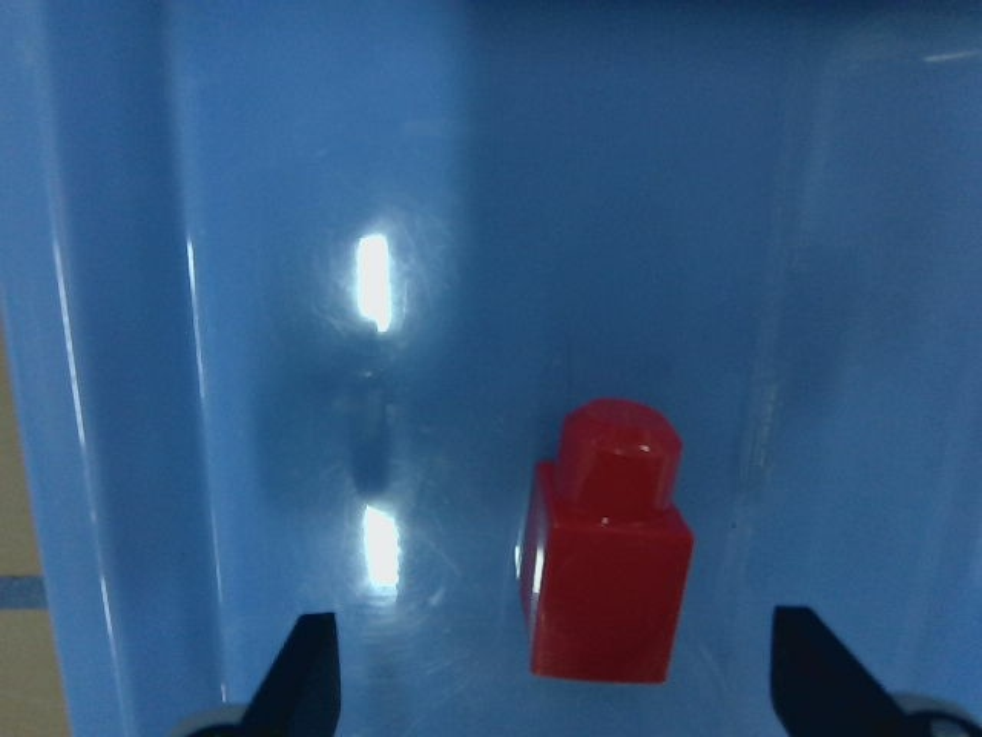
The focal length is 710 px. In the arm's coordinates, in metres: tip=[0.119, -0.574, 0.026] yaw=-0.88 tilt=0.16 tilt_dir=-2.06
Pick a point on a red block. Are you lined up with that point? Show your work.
Red block: pixel (608, 538)
Spot straight below the gripper: (550, 626)
Error right in the image ≈ 0.012 m
Error up in the image ≈ 0.022 m
Image right, in the arm's axes = (cos(yaw), sin(yaw)) = (cos(-0.88), sin(-0.88)) = (0.637, -0.771)
Image up, in the arm's axes = (-sin(yaw), cos(yaw)) = (0.771, 0.637)
Move = error right × image right + error up × image up = 0.012 × (0.637, -0.771) + 0.022 × (0.771, 0.637) = (0.025, 0.005) m
Goal = tip + move = (0.119, -0.574) + (0.025, 0.005) = (0.144, -0.569) m
Length of the move = √(0.025² + 0.005²) = 0.025 m
Lined up (within 0.02 m)? 0.025 ≥ 0.02, so no
